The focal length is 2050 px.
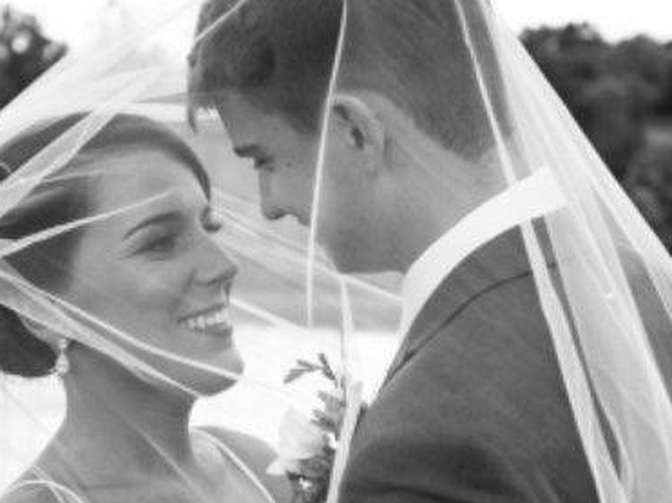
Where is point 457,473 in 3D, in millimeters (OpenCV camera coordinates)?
(107, 195, 1806)

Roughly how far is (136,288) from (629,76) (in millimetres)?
24504

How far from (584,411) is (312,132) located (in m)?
0.37

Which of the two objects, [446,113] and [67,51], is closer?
[446,113]

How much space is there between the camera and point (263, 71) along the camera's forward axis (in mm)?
1976

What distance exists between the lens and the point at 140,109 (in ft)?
9.16

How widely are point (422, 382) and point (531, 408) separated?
0.35ft

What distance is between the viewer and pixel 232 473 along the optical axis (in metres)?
3.04

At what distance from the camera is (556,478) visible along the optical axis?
1.89 metres

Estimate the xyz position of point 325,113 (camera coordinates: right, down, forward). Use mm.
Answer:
(-10, -131, 1949)

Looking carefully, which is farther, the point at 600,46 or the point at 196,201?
the point at 600,46

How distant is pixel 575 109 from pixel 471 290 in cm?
2391

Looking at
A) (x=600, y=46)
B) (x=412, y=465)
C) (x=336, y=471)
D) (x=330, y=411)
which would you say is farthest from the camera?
(x=600, y=46)

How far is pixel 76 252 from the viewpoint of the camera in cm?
278

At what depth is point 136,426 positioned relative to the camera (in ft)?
9.30

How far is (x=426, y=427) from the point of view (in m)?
1.83

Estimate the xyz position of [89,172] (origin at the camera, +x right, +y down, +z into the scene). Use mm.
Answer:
(-334, -107, 2769)

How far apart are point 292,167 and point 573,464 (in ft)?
1.29

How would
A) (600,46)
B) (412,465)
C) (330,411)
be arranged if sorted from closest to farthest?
(412,465)
(330,411)
(600,46)

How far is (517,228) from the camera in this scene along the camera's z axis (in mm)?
2014

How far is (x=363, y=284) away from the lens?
3.45 metres

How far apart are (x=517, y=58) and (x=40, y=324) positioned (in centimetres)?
90

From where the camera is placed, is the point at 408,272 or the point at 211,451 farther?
the point at 211,451
